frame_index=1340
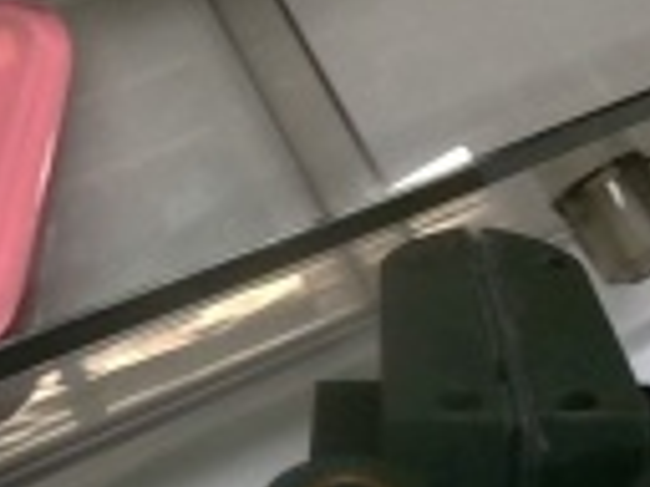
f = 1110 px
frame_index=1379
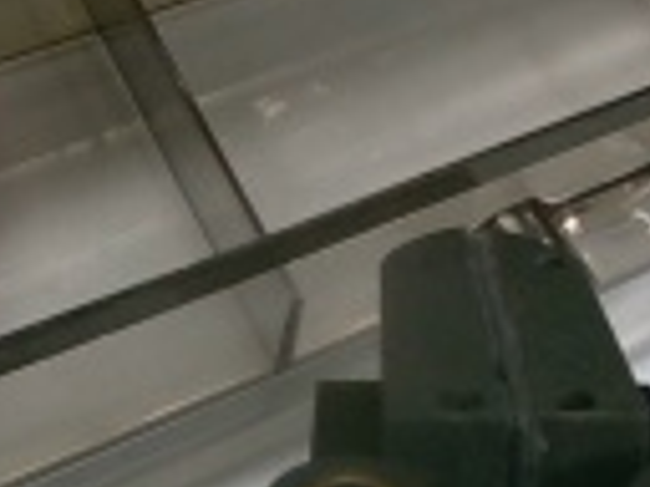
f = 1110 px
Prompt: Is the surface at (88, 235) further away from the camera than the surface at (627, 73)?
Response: no

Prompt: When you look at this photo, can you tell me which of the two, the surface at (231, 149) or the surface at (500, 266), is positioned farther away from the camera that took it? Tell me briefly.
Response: The surface at (231, 149), I'd say.

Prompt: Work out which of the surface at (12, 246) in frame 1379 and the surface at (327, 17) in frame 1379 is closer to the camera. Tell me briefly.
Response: The surface at (12, 246) in frame 1379 is in front.

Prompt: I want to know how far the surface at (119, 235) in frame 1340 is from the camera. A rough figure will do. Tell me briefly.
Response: Looks like 124 millimeters.

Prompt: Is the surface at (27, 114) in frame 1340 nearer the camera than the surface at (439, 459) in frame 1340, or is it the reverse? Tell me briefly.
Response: The surface at (439, 459) in frame 1340 sits closer.

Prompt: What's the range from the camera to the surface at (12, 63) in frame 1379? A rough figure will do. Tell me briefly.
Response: Roughly 135 millimeters.

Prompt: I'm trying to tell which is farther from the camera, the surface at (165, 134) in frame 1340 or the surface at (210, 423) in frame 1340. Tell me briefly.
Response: Farther: the surface at (165, 134) in frame 1340

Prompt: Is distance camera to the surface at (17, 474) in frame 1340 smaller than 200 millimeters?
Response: yes

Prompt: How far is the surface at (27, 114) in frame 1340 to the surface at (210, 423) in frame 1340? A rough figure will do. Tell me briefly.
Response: The distance is about 39 millimeters.

